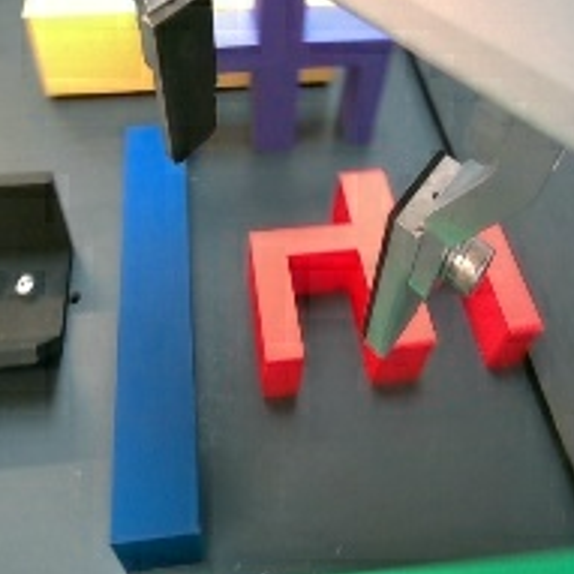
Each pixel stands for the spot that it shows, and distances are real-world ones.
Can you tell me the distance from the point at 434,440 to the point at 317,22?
213 mm

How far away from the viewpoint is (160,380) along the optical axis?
22.1 centimetres

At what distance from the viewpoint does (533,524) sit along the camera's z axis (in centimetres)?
24.6

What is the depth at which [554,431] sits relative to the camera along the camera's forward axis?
0.272 meters

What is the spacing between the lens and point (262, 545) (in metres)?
0.225

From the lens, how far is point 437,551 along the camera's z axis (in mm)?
234

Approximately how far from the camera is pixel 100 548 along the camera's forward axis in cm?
21.6

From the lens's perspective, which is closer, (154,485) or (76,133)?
(154,485)

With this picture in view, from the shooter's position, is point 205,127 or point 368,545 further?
point 368,545

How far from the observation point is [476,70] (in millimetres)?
74

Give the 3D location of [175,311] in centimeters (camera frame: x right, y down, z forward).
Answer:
(-5.8, 0.9, 23.9)

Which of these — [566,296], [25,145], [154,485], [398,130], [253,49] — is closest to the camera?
[154,485]

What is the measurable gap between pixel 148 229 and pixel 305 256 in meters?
0.091

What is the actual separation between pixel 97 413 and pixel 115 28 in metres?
0.215

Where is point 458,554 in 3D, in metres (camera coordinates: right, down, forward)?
(0.085, 0.100, 0.234)

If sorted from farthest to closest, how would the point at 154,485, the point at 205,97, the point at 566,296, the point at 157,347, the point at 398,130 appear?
the point at 398,130 → the point at 566,296 → the point at 157,347 → the point at 154,485 → the point at 205,97

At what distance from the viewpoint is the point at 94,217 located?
0.311 m

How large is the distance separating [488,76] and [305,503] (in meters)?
0.197

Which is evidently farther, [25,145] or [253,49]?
[25,145]

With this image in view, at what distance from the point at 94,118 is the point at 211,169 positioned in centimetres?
10.1

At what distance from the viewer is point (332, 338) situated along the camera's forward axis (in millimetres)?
286

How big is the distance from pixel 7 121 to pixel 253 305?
22.9cm

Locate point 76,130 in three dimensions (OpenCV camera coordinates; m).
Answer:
(-0.160, -0.089, 0.349)
